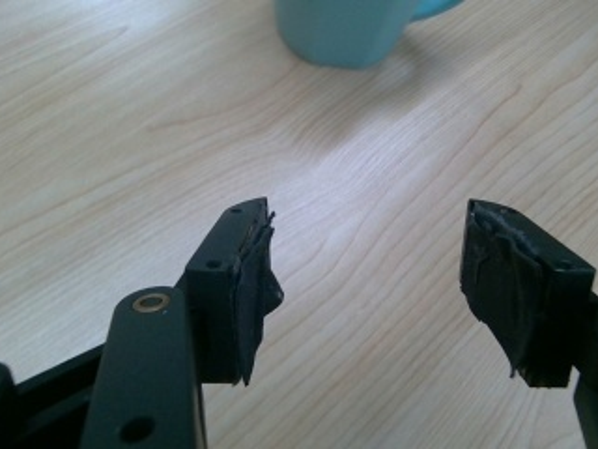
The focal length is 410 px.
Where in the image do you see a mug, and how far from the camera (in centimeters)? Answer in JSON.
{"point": [342, 30], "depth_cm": 20}
